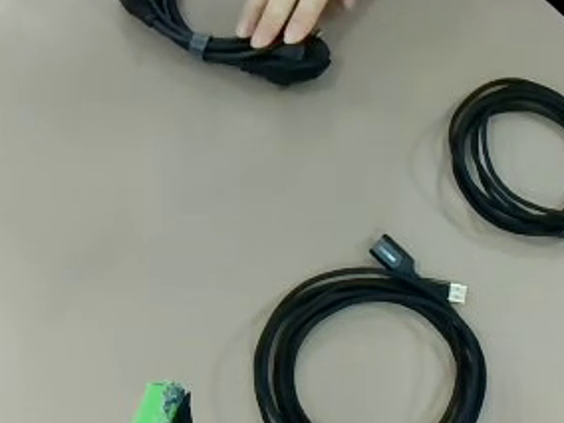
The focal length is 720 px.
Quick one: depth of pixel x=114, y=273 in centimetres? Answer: 49.9 cm
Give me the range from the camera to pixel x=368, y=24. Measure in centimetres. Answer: 57.1 cm
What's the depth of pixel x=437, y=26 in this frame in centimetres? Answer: 57.4 cm
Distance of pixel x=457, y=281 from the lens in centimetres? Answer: 50.6 cm
